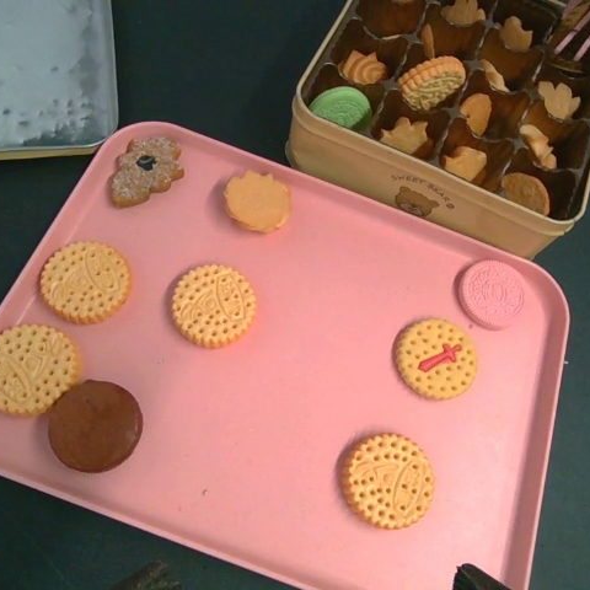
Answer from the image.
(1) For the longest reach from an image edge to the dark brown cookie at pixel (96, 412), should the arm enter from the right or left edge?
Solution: Right.
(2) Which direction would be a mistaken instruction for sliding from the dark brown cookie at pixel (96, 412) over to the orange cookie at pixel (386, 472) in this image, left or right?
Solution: Left.
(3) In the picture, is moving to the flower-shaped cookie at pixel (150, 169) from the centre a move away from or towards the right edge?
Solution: Away from.
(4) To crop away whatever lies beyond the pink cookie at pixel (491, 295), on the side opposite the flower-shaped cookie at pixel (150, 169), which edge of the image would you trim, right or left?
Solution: Right.
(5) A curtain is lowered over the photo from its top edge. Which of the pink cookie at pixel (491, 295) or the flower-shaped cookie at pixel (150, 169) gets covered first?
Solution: The flower-shaped cookie.
